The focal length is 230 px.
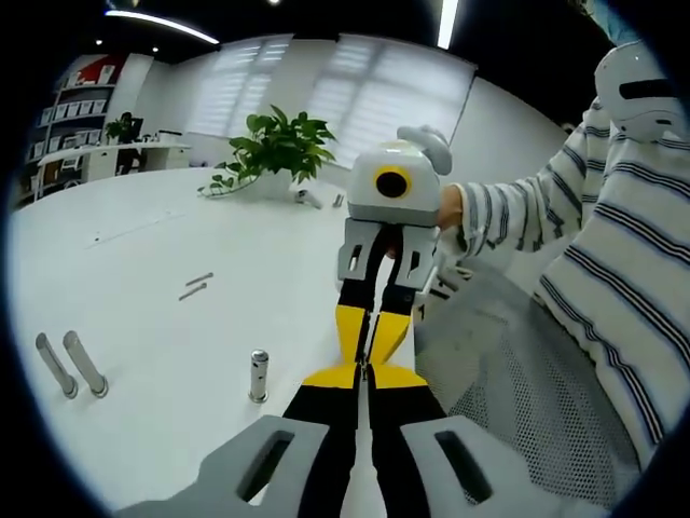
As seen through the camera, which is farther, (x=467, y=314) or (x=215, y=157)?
(x=215, y=157)

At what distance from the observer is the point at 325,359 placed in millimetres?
247

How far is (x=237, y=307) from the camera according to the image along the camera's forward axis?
26.5 cm

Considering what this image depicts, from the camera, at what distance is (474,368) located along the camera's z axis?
9.52 inches

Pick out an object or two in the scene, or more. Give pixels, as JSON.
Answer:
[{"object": "grey mesh chair", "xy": [518, 378]}]

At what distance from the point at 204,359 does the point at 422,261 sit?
227mm

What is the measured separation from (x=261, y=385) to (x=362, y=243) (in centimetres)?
14.8

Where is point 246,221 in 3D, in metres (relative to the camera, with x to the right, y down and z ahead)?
(-0.290, -0.108, 0.524)

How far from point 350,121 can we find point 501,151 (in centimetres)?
165.2

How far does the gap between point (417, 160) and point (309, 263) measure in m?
0.344

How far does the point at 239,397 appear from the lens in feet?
0.528

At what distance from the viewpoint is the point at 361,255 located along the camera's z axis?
0.178m

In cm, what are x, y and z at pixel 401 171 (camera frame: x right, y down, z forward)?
(2.9, -6.5, 14.9)

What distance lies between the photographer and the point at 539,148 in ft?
5.571

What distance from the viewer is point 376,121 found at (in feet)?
6.844

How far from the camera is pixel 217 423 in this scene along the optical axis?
127 millimetres

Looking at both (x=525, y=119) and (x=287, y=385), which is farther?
(x=525, y=119)

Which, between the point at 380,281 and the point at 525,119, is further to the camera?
the point at 525,119
